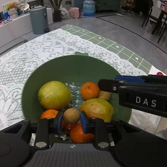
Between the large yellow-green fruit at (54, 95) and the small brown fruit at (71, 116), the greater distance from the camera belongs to the large yellow-green fruit.
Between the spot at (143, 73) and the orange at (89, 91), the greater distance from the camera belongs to the spot at (143, 73).
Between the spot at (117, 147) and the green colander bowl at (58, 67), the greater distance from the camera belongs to the green colander bowl at (58, 67).
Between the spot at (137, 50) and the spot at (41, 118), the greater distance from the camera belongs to the spot at (137, 50).
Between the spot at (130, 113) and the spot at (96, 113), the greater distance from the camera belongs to the spot at (96, 113).
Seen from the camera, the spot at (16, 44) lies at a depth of 119 centimeters.
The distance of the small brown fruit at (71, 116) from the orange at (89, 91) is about 10 centimeters.
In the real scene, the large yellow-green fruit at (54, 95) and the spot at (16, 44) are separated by 144 centimeters, point to point.
